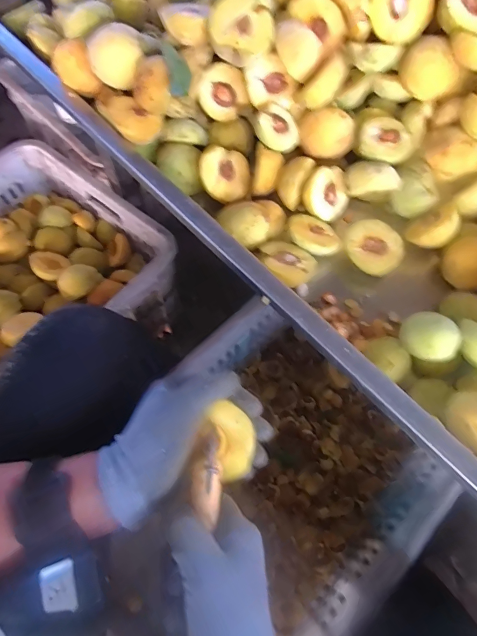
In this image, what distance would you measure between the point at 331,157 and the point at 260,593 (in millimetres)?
436

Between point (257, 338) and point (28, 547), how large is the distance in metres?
0.451

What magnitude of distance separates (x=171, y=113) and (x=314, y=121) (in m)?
0.168

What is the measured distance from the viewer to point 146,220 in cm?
63.9

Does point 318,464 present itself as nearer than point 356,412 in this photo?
Yes

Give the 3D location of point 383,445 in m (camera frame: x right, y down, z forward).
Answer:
(0.245, 0.216, 0.684)

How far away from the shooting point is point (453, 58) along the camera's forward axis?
1.330 feet

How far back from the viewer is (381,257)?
43.6 cm

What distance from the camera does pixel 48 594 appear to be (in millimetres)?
256

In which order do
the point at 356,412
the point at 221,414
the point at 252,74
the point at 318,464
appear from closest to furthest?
1. the point at 221,414
2. the point at 252,74
3. the point at 318,464
4. the point at 356,412

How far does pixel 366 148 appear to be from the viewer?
0.454 m

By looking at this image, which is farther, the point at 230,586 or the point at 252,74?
the point at 252,74

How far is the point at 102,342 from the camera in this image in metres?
0.339

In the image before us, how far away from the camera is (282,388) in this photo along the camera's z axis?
0.736 m

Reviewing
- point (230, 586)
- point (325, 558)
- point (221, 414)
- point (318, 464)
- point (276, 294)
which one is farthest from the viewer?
point (318, 464)

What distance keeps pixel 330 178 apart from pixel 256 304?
0.642ft

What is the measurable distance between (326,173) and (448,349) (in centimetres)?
23.0

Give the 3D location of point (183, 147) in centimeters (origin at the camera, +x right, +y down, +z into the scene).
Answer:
(-6.3, -19.7, 47.1)

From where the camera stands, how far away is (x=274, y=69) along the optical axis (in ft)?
1.481

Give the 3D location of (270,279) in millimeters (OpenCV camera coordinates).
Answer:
(31, -37, 392)

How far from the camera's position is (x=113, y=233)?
0.729 metres

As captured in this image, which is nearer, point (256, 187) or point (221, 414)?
point (221, 414)

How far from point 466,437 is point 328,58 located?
40.4 cm
